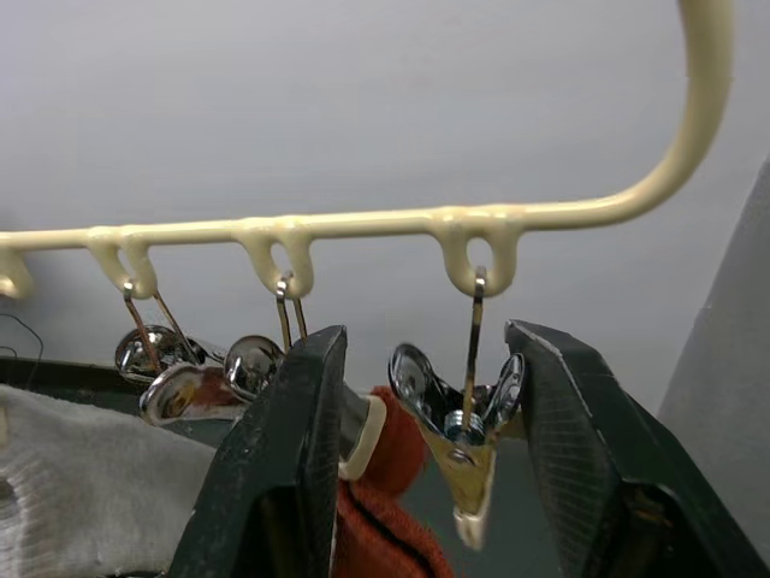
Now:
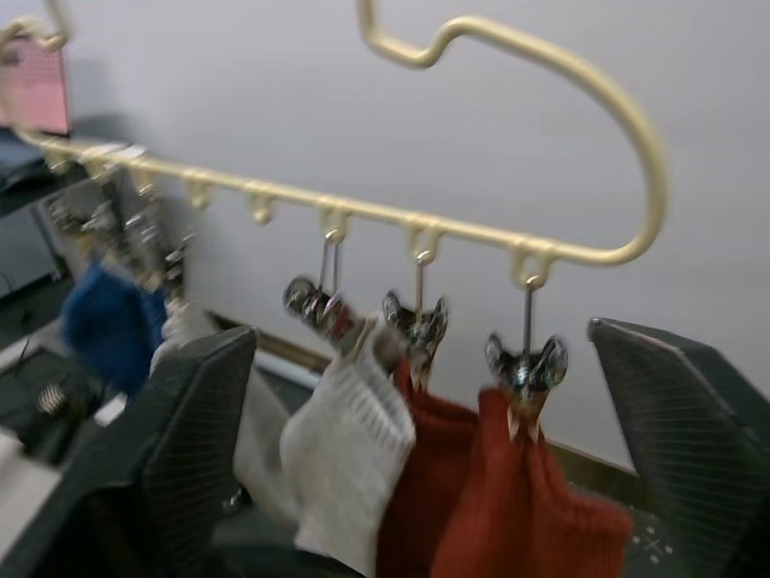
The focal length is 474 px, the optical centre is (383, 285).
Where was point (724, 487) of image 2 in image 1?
on the gripper
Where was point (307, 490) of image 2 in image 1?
out of view
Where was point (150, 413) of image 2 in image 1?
on the gripper
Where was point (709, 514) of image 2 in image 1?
on the gripper
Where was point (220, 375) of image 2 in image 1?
on the gripper
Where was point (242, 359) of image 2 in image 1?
on the gripper
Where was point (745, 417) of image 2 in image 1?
on the gripper
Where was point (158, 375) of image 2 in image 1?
on the gripper
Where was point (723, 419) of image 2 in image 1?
on the gripper
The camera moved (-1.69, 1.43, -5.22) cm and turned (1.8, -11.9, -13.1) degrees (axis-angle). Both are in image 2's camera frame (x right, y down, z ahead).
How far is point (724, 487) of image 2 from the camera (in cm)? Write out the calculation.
Match in image 1: it moves with the camera, so can't triangulate
Depth ≈ 6.7 cm
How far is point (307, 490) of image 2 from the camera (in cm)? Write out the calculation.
Match in image 1: out of view, so can't triangulate
Depth ≈ 23.4 cm
